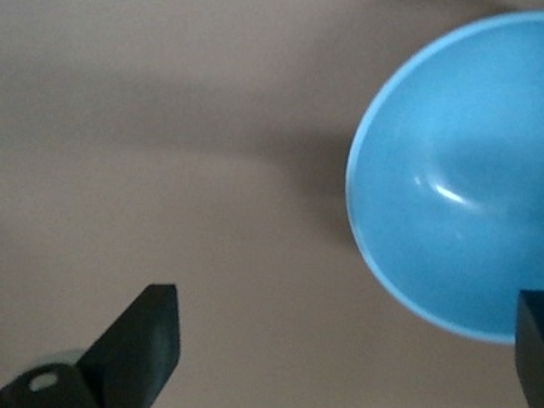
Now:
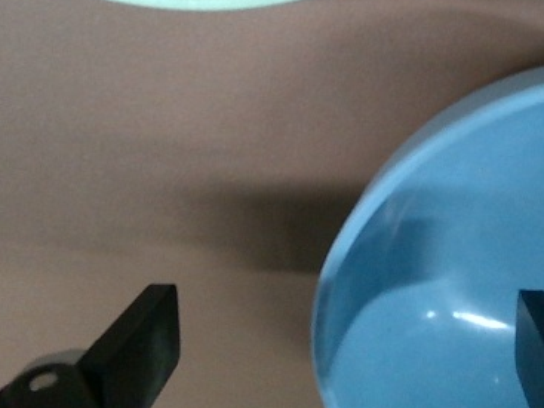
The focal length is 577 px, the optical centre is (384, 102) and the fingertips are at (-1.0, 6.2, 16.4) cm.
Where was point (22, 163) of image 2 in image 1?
[139, 90]
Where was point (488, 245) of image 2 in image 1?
[450, 135]
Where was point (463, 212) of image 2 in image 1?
[434, 111]
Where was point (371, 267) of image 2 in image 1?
[378, 152]
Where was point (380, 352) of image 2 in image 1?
[388, 216]
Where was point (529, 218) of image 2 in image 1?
[480, 117]
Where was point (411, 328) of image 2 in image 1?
[405, 197]
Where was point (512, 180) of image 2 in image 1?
[463, 87]
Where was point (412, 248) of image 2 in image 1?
[403, 142]
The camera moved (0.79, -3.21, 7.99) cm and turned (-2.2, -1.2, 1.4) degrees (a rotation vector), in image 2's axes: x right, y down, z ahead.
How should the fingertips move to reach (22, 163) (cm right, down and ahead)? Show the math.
Same point in image 1: (139, 90)
Lens distortion: small
Without the rotation = (139, 90) rotated by (2.2, 1.2, -1.4) degrees = (152, 74)
Shift in x = 152 - 22 = 130 px
Pixels from centre = 152 - 384 = -232 px
Depth = (focal length × move right - pixels from centre × move ahead) / shift = (577 × 0.79 - (-232) × 7.99) / 130 = (455.83 - (-1853.68)) / 130 = 2309.51 / 130 = 17.8 cm
Right of the camera = (x - centre x) × depth / focal length = (22 - 384) × 17.8 / 577 = -11.2 cm
Down from the camera = (y - centre y) × depth / focal length = (163 - 102) × 17.8 / 577 = 1.9 cm
Offset = (right, down, depth) - fingertips = (-11.2, 1.9, 17.8) - (-1.0, 6.2, 16.4) = (-10.2, -4.3, 1.4) cm
Between the fingers? no
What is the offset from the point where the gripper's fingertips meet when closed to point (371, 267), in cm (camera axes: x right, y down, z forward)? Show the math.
Same point in image 1: (378, 152)
Lens distortion: small
Without the rotation = (378, 152) rotated by (2.2, 1.2, -1.4) degrees = (391, 130)
Shift in y = 130 - 267 = -137 px
Pixels from centre = 130 - 102 = 28 px
Depth = (focal length × move down - pixels from centre × move ahead) / shift = (577 × (-3.21) - 28 × 7.99) / (-137) = (-1852.17 - 223.72) / (-137) = -2075.89 / (-137) = 15.2 cm
Right of the camera = (x - centre x) × depth / focal length = (371 - 384) × 15.2 / 577 = -0.3 cm
Down from the camera = (y - centre y) × depth / focal length = (267 - 102) × 15.2 / 577 = 4.3 cm
Offset = (right, down, depth) - fingertips = (-0.3, 4.3, 15.2) - (-1.0, 6.2, 16.4) = (0.7, -1.9, -1.2) cm
Between the fingers? no
